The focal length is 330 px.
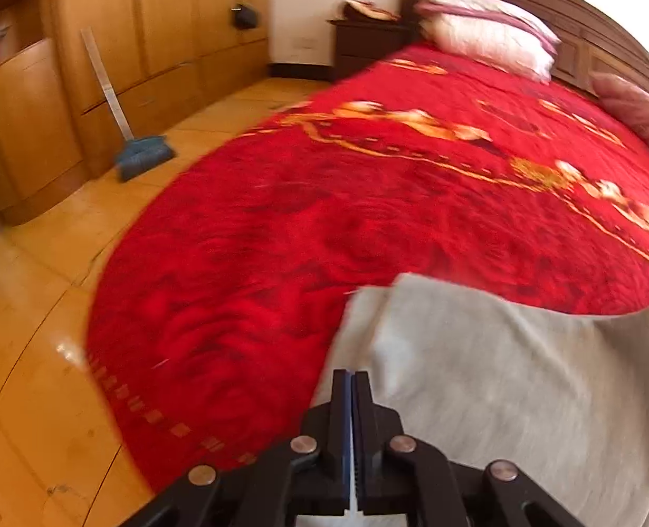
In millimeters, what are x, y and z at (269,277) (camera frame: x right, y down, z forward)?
(-31, 8, 181)

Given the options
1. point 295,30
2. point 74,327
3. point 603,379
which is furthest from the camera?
point 295,30

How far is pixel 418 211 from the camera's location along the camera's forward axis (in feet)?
0.739

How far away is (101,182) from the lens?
46.46 inches

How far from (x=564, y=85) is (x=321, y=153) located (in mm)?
1819

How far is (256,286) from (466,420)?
12.8cm

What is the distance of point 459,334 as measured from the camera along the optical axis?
0.150 metres

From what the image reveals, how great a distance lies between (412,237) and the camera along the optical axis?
204 millimetres

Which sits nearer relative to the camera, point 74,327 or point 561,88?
point 74,327

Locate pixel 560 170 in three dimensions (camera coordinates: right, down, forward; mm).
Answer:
(304, -132, 330)

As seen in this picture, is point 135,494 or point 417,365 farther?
point 135,494

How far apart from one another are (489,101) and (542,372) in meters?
0.632

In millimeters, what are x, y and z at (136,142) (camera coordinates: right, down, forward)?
(-803, -533, 1149)

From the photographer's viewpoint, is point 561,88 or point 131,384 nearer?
point 131,384

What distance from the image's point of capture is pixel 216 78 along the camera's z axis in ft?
5.491

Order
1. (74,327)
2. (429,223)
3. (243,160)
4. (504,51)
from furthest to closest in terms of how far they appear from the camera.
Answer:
(504,51) > (74,327) > (243,160) > (429,223)

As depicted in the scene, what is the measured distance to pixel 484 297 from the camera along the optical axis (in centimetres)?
16.2

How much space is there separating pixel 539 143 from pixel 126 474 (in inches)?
37.35

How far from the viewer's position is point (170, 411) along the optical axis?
0.425ft

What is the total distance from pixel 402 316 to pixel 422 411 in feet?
0.159

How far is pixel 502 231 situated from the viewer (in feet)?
0.703

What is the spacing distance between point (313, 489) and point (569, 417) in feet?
0.468

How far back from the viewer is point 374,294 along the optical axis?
0.165m
